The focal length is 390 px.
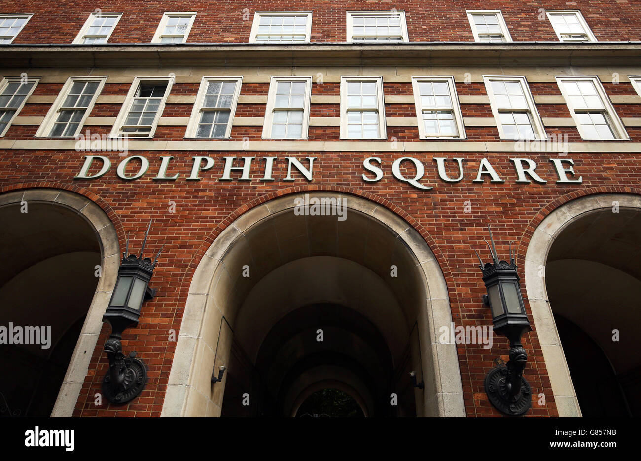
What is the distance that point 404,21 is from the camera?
1145cm

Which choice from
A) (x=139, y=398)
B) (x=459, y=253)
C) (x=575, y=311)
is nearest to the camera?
(x=139, y=398)

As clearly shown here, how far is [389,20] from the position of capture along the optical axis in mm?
11625

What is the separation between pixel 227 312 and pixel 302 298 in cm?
384

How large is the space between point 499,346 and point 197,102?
8.25 metres

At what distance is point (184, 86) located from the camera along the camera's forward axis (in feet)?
31.9

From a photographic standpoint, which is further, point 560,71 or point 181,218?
point 560,71

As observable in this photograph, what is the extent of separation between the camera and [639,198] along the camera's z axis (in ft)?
24.9

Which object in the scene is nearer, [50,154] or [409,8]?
[50,154]

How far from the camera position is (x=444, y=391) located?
5.96 meters

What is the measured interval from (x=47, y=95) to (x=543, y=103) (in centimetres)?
1198

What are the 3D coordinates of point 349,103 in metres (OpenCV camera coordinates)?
(0.71, -3.06, 9.42)

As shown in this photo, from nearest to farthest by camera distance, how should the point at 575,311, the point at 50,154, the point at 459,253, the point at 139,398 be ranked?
the point at 139,398
the point at 459,253
the point at 50,154
the point at 575,311

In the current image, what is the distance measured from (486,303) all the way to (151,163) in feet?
23.5

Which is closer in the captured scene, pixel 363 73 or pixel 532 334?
pixel 532 334

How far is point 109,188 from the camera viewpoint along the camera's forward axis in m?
7.98

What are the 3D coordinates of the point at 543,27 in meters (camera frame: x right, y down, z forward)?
(6.34, -5.76, 11.09)

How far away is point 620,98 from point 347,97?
6.40 meters

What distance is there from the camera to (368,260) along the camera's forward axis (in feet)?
29.9

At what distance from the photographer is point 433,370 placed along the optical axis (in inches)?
246

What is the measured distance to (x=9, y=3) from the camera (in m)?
12.5

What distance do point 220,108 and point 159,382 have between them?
619 cm

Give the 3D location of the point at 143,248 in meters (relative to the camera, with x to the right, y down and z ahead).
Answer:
(-3.23, 0.33, 7.13)
